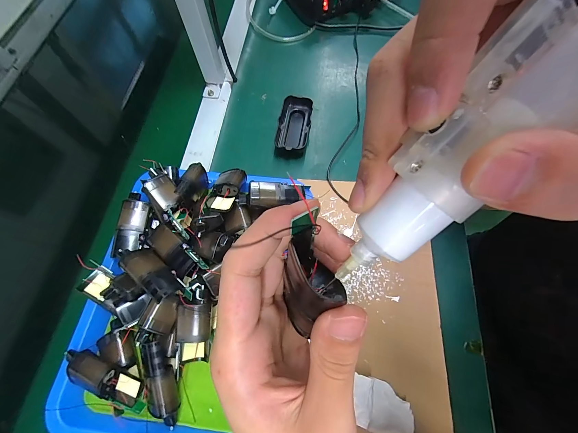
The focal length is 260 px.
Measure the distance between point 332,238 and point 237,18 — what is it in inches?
28.40

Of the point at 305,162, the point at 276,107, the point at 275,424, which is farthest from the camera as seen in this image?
the point at 276,107

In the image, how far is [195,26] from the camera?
0.41 metres

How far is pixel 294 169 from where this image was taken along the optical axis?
42.7cm

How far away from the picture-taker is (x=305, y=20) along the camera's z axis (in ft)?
1.92

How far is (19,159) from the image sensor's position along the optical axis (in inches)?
26.52

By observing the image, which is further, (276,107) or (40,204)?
(40,204)

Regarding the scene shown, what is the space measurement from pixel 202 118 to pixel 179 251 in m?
0.27

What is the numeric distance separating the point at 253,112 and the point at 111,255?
327 mm

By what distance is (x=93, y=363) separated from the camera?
28.0 centimetres

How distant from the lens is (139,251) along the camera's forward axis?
1.018 feet

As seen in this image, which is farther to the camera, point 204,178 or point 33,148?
point 33,148

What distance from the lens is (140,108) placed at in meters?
0.55

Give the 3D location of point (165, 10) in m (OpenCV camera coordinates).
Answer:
(-0.185, -0.309, 0.392)

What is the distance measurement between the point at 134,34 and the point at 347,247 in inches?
20.92

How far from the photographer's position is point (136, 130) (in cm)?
59.0

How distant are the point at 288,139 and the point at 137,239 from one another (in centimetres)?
27.5

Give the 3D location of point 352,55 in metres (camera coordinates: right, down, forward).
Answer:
(0.129, -0.329, 0.533)

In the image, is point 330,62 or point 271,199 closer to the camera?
point 271,199

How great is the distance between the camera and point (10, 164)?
66.2 centimetres

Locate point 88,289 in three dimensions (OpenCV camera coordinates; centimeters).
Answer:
(-23.9, 8.7, 31.3)

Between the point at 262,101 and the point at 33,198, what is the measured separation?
0.70m

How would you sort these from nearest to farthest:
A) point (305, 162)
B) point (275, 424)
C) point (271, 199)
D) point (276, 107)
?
point (275, 424) < point (271, 199) < point (305, 162) < point (276, 107)
